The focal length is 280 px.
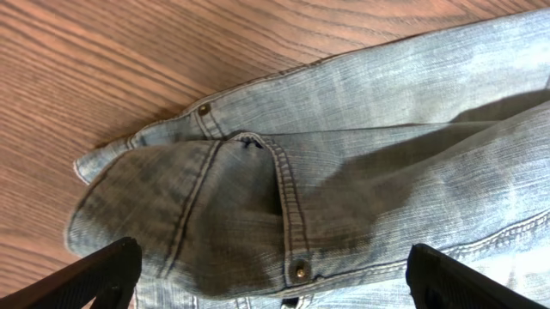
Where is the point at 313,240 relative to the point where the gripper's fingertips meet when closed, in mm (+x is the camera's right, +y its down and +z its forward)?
(21, 12, 53)

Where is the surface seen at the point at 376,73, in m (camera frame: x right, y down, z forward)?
(0.070, -0.057, 0.194)

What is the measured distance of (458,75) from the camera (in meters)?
0.20

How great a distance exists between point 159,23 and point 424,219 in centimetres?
20.2

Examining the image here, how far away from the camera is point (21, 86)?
7.38 inches

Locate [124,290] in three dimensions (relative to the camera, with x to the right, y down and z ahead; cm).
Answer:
(-4.8, 4.2, 8.7)

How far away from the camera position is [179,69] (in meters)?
0.19

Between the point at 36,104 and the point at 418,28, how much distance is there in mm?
268

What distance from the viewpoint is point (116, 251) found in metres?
0.08

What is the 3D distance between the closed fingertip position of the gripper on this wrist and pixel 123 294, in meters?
0.05

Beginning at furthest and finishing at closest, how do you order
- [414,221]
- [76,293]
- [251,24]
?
[251,24]
[414,221]
[76,293]

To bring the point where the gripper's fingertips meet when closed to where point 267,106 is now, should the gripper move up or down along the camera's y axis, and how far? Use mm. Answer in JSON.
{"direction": "up", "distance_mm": 68}

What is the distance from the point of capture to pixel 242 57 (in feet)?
0.62

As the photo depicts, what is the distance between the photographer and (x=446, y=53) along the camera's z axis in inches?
7.59

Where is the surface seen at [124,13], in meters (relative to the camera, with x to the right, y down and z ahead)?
(-0.099, -0.093, 0.179)

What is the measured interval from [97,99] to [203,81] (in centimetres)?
7.4

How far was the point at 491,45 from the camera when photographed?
192mm

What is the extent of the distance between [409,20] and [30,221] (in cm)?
31.3

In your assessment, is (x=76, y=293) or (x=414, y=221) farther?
(x=414, y=221)

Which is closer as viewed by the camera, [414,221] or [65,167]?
[414,221]

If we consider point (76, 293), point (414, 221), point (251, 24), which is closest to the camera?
point (76, 293)

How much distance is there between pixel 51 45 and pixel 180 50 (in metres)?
0.08

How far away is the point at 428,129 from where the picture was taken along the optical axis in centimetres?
20.3

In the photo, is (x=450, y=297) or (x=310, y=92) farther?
(x=310, y=92)

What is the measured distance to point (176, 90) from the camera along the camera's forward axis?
193mm

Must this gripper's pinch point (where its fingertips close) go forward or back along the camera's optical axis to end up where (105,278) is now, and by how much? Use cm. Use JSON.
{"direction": "back", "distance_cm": 1.9}

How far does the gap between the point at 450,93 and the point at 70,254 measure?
314 millimetres
